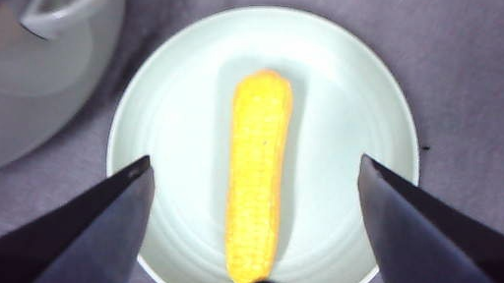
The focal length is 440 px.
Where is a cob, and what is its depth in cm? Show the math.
Location: (257, 177)
Opposite edges: (227, 177), (280, 180)
Span in pixels = √((280 - 227)² + (180 - 177)²) = 53 px
True span ≈ 3.3 cm
Distance = focal length × true span / span in pixels = 440 × 3.3 / 53 = 27.4 cm
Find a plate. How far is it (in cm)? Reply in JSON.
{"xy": [170, 113], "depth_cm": 31.7}
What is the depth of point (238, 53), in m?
0.32
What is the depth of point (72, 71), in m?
0.27
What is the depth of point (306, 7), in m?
0.34
